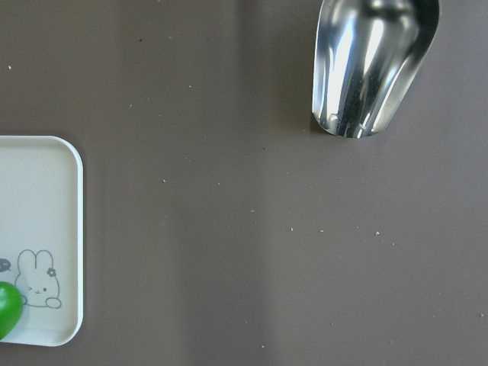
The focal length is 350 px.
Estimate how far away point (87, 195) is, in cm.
37.2
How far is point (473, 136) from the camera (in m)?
0.323
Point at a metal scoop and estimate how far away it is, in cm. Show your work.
Position in the image: (374, 61)
Edge pixels: (313, 62), (419, 71)
Apparent span = sqrt((419 - 313)^2 + (71 - 62)^2) = 106 px
Real span: about 8.9 cm
Depth = focal length * real span / apparent span = 350 * 8.9 / 106 = 29.4 cm
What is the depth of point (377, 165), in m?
0.335
